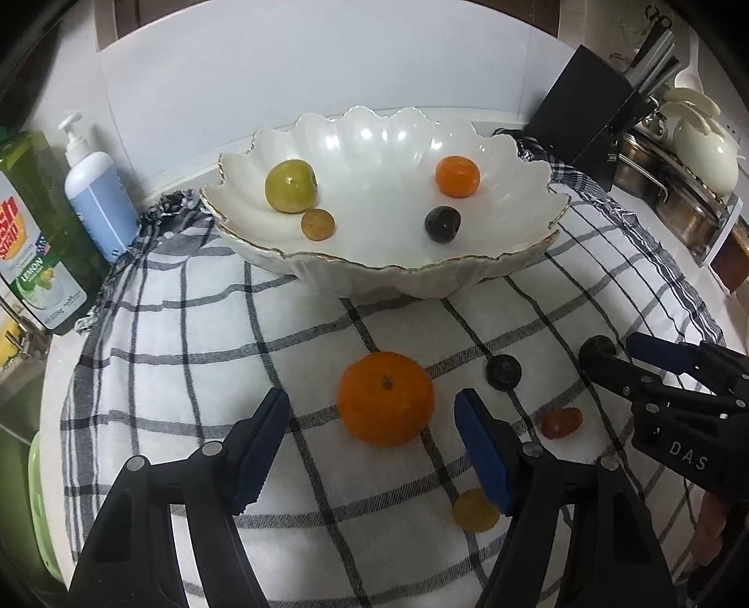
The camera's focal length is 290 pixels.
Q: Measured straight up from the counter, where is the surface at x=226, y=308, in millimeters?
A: 0 millimetres
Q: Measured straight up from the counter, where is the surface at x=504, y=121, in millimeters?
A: 43 millimetres
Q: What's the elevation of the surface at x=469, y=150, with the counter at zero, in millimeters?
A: 43 millimetres
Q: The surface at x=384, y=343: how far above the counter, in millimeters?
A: 0 millimetres
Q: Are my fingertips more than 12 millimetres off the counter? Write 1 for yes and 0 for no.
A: 1
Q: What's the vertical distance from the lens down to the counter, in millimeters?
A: 152 millimetres
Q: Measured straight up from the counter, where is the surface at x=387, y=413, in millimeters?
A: 31 millimetres
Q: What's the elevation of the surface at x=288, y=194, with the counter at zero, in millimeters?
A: 35 millimetres
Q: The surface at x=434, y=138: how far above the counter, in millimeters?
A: 43 millimetres
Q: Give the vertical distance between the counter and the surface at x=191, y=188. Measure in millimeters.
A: 29 millimetres
